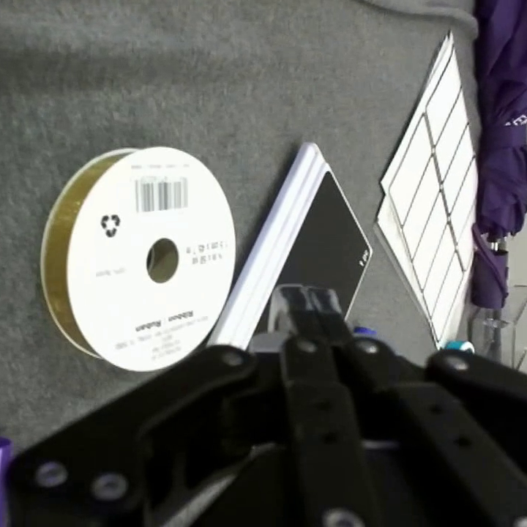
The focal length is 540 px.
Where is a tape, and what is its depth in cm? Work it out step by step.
Position in the image: (135, 260)
Opposite edges: (138, 148), (138, 371)
Size in the image = 371 - 148 = 223 px
Real size ~ 9.7 cm
Distance = focal length * real size / size in the image = 540 * 9.7 / 223 = 23.5 cm
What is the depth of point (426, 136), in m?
0.528
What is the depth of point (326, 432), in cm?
9.0
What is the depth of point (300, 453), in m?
0.084
